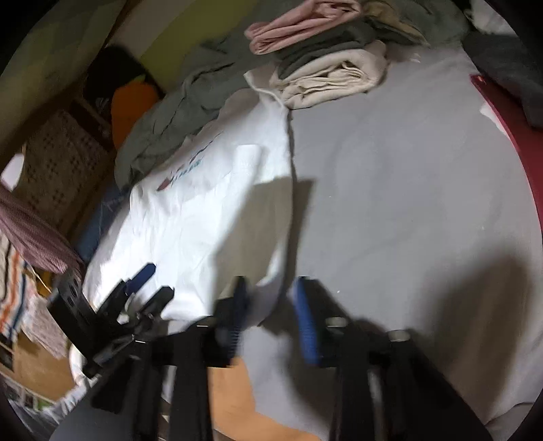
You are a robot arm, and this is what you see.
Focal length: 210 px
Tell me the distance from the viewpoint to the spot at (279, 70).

24.4 centimeters

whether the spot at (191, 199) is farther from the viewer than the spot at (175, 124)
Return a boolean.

false

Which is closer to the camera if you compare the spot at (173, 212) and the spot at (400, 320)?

the spot at (400, 320)

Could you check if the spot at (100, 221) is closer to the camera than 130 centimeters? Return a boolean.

true

